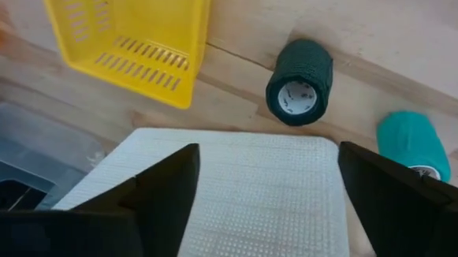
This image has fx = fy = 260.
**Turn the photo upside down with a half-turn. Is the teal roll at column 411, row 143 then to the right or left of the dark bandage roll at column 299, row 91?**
left

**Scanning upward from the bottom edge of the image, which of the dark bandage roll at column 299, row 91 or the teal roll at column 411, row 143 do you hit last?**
the dark bandage roll

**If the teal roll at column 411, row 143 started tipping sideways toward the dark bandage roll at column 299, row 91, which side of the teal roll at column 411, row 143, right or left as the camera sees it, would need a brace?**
left

